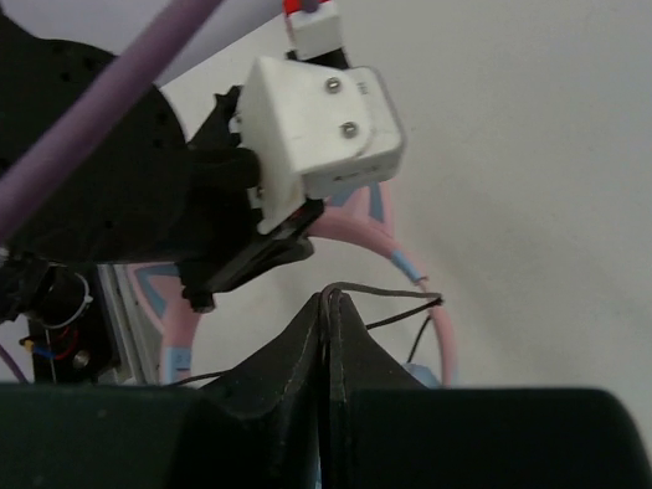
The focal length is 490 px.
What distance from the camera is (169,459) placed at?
3.2cm

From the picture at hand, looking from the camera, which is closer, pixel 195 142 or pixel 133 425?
pixel 133 425

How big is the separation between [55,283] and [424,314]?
38.6 cm

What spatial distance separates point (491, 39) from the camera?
57.2cm

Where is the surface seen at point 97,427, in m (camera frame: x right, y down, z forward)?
(-0.015, 0.012, 0.033)

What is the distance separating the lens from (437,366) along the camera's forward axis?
16.38 inches

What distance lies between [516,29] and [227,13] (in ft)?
1.339

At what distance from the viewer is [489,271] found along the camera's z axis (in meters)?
0.440

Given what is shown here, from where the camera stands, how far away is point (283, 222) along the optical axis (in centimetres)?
21.4

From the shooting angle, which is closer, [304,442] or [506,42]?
[304,442]

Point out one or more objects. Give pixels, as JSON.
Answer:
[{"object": "cable", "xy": [385, 292]}]

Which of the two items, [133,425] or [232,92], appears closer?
[133,425]

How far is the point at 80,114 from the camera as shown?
11.5cm

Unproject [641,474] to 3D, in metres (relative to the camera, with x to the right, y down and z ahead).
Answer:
(0.021, 0.015, 0.031)

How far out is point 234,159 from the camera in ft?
0.664

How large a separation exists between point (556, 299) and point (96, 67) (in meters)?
0.393

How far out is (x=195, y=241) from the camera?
0.225 metres

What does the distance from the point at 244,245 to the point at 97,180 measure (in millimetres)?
103
